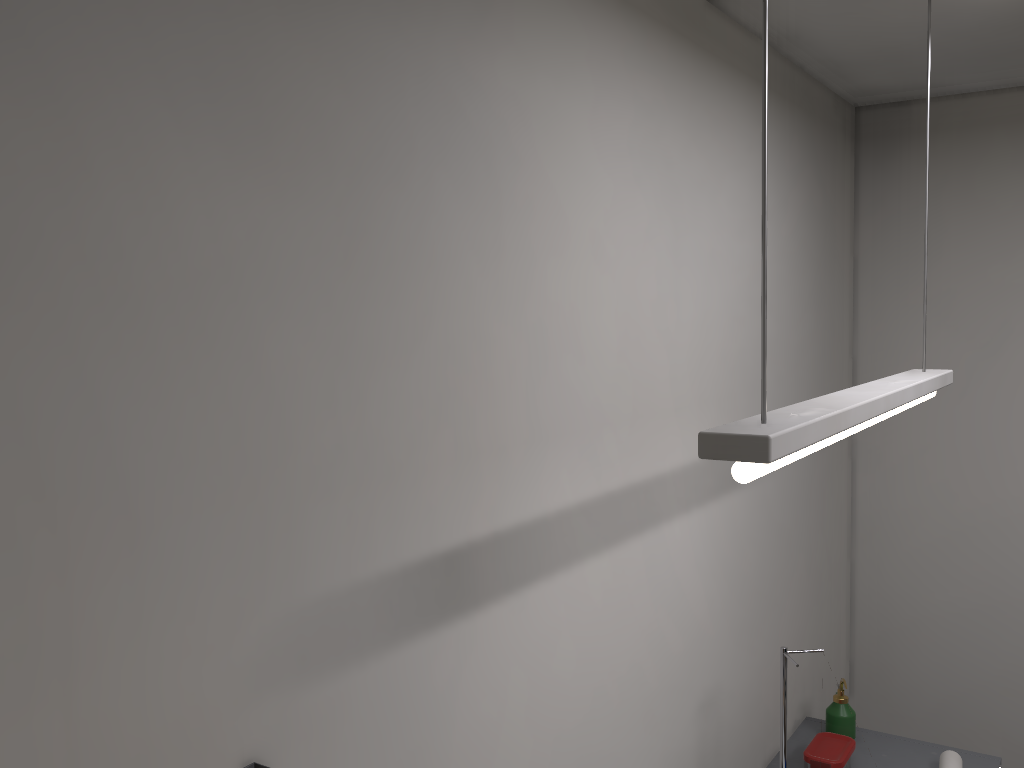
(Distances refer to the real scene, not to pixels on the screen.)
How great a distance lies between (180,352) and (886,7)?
177.5 centimetres

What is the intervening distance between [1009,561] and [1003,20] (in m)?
1.597

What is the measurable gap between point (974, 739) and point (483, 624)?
7.675 ft

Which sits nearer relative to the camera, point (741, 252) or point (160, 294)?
point (160, 294)

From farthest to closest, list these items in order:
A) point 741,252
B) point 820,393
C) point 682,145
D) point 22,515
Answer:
point 820,393, point 741,252, point 682,145, point 22,515

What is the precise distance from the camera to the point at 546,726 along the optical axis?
1510 mm

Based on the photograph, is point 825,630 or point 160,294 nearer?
point 160,294

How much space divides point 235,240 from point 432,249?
1.062ft

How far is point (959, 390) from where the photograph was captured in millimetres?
2948

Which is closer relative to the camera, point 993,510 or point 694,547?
point 694,547

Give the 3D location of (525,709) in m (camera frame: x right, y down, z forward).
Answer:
(0.020, 0.493, 1.456)

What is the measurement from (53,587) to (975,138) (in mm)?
2871

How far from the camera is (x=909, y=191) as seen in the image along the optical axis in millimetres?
2986

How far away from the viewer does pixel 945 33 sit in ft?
7.397

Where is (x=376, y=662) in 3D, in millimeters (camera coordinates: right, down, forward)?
(-164, 337, 1161)

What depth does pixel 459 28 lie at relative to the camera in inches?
50.00

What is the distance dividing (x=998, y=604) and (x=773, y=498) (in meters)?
1.019

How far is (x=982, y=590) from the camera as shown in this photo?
9.683 feet

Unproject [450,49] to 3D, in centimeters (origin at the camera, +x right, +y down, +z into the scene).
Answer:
(-8.0, -43.7, 125.5)

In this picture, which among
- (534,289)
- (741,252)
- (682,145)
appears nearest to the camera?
(534,289)

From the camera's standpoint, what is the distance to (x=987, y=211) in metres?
2.873

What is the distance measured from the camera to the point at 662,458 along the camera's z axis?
1861 millimetres

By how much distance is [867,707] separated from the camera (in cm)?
316.4
